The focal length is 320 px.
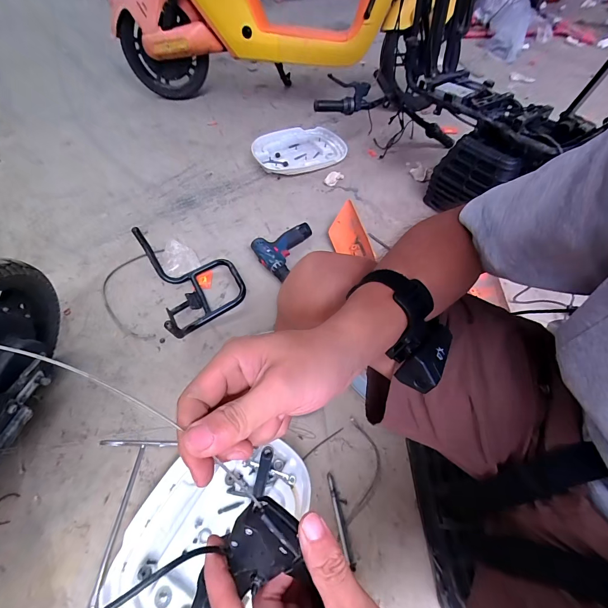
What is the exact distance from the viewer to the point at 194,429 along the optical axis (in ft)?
0.561

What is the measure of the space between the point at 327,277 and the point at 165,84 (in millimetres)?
1702

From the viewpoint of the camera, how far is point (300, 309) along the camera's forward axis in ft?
1.116

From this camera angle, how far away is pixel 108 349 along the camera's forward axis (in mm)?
777

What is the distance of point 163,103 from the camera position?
1.498m

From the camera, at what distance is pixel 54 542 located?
22.42 inches

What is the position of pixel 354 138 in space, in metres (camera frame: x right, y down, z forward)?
(0.227, -0.751, 1.450)

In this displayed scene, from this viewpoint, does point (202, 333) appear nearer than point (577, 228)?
No

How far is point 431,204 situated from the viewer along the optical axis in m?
1.120

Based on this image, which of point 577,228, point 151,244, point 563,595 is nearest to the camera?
point 577,228

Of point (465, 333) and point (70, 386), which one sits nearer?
point (465, 333)

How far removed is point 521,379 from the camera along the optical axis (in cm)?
34.0

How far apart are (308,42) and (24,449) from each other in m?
1.633

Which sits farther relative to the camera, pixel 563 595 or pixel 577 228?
pixel 563 595

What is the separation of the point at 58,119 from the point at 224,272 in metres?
1.348

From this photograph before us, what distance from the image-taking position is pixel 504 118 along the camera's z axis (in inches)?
36.21

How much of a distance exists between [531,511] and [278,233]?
889 millimetres

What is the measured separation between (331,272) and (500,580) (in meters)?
0.387

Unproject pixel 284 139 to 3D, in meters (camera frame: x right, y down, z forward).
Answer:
(-0.081, -0.671, 1.306)

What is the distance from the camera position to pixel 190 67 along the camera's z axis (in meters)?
1.425

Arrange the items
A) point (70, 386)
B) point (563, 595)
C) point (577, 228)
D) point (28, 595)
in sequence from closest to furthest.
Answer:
point (577, 228) < point (563, 595) < point (28, 595) < point (70, 386)

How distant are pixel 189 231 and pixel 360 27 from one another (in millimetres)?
1131

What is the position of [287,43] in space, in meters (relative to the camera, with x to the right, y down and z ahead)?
(-0.068, -1.069, 1.315)
